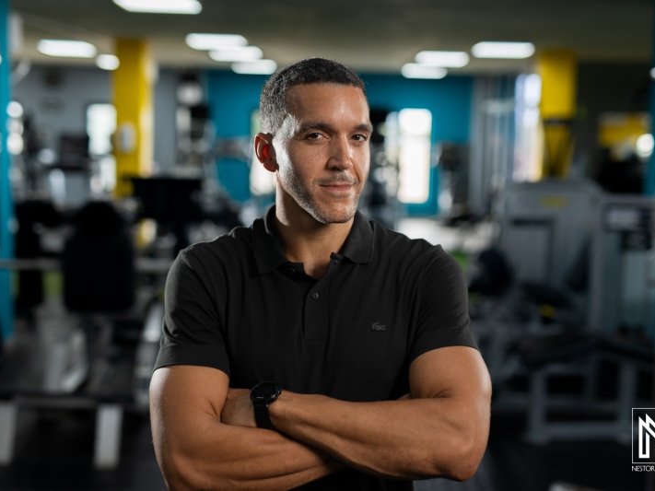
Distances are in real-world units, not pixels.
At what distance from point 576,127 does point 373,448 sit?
13460 mm

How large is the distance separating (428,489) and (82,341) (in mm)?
2867

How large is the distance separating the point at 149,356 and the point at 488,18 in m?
5.63

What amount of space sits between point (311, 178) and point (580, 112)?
42.8 ft

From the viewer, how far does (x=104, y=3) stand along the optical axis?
782cm

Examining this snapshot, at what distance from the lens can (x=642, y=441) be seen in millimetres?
2764

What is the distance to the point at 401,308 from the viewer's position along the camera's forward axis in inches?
57.8

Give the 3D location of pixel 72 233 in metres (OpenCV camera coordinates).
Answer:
(-1.41, -0.07, 4.16)

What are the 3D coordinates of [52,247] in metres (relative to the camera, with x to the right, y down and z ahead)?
(-3.67, 0.02, 10.05)

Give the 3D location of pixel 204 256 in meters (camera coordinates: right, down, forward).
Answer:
(-0.24, 0.02, 1.50)

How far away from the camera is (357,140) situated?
1457 mm

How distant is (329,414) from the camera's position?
1338mm

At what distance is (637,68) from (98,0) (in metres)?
9.77

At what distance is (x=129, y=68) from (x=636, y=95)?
6731 millimetres

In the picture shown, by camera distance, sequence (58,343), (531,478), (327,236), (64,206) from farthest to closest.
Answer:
(64,206)
(58,343)
(531,478)
(327,236)

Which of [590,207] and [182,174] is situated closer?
[590,207]

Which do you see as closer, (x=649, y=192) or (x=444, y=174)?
(x=649, y=192)

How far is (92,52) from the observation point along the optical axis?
1264 centimetres

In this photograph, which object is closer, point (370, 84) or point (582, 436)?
point (582, 436)

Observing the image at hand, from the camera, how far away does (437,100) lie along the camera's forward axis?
1636 cm

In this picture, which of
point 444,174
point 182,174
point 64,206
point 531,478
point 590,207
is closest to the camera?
point 531,478

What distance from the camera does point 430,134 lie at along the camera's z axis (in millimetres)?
16519

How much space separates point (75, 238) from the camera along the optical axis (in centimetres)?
410
